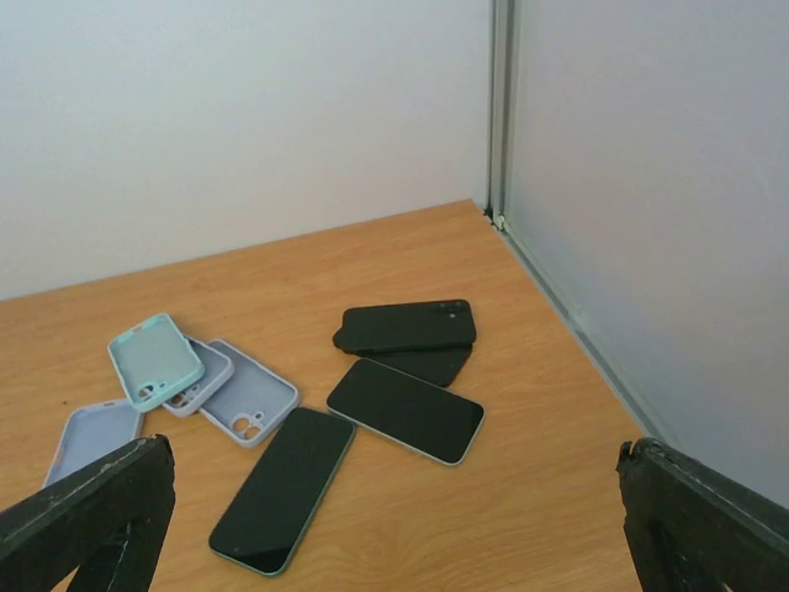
Were the phone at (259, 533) moved across to the gripper's other side, would it appear right of the gripper in the image?
Answer: yes
To drag the grey case at (255, 400) toward the centre of the photo, which way should it be pulled, left or right?
Answer: right
Suppose a grasp at the current spot misses the phone. Seen from the camera, which side of the phone did the empty grasp land on, left or right?
Answer: right
